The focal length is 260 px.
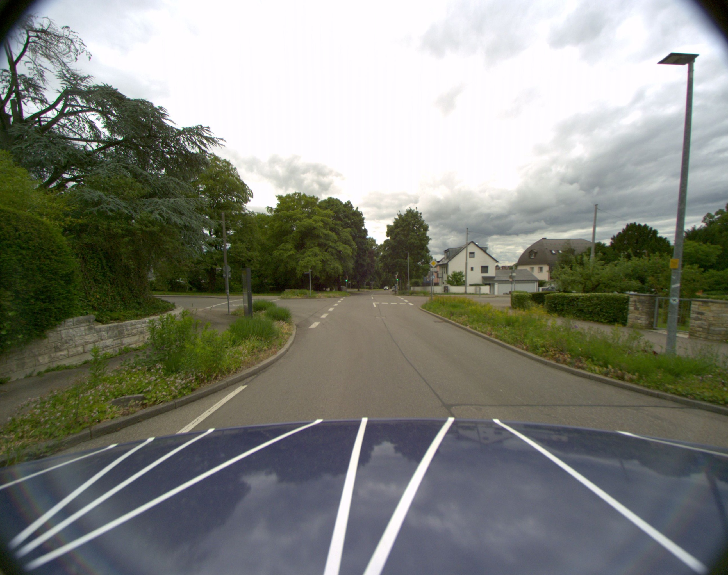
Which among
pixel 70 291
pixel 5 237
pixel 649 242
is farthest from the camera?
pixel 649 242

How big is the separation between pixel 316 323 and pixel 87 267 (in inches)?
297

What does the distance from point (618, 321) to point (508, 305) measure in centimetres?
1347

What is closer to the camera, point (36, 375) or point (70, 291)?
point (36, 375)

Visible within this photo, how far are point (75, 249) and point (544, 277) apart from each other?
61.2 meters

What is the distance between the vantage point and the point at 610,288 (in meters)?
15.8

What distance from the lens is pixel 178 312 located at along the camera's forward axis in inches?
421

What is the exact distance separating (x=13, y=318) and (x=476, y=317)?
11.6 meters

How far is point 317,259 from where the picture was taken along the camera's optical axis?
110 ft

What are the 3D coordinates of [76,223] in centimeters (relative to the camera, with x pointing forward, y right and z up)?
(665, -752, 175)

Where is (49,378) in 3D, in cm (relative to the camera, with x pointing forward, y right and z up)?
(472, -583, -162)

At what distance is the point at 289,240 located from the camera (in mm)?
36471

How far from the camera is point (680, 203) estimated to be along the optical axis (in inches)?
203

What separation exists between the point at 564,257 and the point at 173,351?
187ft

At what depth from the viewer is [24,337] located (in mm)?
4164

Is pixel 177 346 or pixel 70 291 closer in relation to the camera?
pixel 177 346

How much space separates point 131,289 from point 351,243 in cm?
3321

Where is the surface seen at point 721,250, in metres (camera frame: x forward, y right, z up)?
(42.36, 59.03, 6.67)

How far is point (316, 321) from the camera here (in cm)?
1273

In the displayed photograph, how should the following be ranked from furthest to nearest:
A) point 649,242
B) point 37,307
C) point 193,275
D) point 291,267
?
point 649,242 → point 193,275 → point 291,267 → point 37,307

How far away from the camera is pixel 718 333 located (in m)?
6.88

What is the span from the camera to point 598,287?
1615 cm
